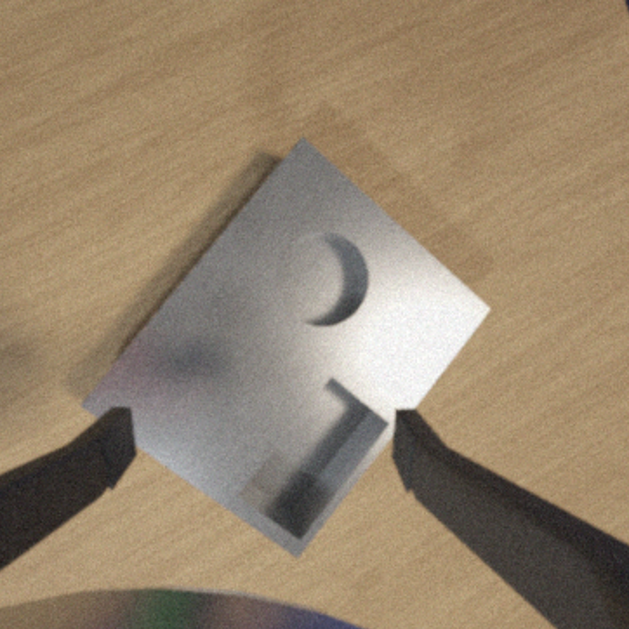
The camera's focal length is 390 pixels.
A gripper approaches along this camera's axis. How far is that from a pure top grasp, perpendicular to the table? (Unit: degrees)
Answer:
around 13°
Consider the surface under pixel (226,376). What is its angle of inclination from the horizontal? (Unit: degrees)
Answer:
around 0°
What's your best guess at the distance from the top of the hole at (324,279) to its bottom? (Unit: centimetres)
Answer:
around 1.8 cm
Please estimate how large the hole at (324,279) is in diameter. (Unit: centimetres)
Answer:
around 5.0 cm
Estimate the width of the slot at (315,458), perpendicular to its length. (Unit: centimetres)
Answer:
around 4.4 cm
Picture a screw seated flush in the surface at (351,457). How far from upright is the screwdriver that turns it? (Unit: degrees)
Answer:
around 89°
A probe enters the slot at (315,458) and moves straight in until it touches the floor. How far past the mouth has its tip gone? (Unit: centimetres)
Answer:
around 3.0 cm
